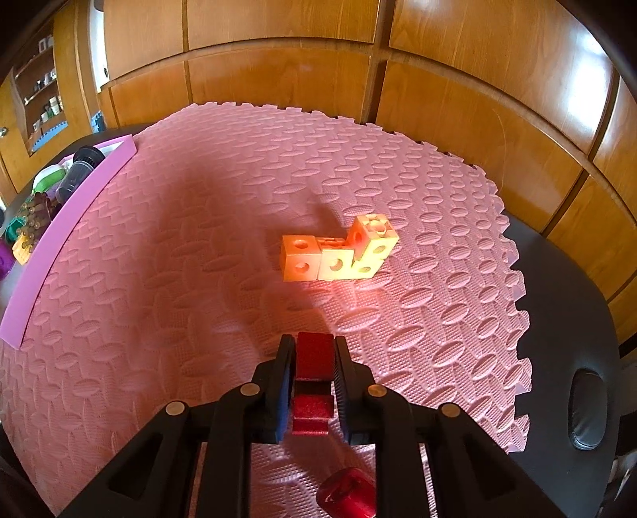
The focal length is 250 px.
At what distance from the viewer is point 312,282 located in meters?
0.15

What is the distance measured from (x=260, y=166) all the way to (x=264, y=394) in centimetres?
21.6

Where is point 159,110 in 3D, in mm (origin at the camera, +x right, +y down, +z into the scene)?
(-383, -418, 412)

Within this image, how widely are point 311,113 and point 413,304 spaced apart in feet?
1.12

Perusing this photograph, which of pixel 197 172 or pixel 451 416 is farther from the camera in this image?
pixel 197 172

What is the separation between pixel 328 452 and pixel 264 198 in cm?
18.7

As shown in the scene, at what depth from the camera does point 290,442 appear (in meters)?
0.10

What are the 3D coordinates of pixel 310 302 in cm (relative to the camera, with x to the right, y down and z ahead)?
(-0.2, 1.5, 14.6)

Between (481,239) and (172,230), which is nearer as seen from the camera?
(172,230)

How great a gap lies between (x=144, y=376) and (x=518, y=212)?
534mm

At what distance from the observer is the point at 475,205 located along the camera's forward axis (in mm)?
230

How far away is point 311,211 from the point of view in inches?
7.52

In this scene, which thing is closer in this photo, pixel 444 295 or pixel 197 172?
pixel 444 295

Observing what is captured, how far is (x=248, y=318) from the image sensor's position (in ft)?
0.45

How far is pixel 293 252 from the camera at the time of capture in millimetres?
131

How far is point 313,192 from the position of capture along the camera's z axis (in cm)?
20.6

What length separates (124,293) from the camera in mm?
135

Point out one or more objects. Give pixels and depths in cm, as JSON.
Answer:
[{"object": "red block", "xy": [315, 355], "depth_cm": 9.9}]
